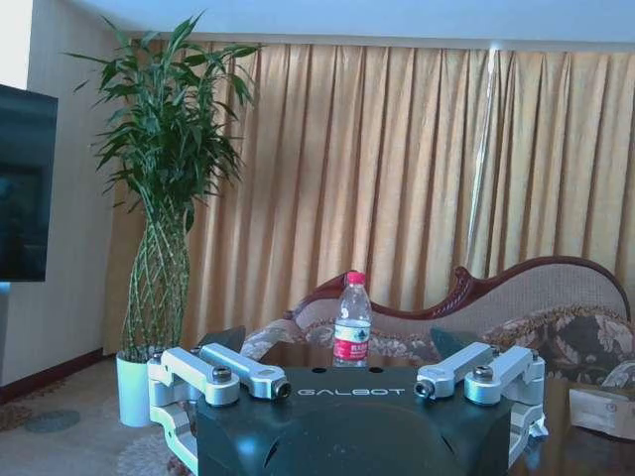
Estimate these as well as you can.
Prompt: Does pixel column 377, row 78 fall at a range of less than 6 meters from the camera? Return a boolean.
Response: true

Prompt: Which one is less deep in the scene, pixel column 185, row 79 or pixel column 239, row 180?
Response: pixel column 185, row 79

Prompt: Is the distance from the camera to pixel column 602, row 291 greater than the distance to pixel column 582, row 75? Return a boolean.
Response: false

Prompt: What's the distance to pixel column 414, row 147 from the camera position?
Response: 2.60 meters

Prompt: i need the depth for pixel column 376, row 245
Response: 2.61 meters

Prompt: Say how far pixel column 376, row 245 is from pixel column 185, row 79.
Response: 1.52 meters

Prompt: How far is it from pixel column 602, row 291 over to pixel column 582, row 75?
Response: 1.46 meters

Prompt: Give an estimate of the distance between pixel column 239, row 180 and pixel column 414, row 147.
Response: 1.18 meters

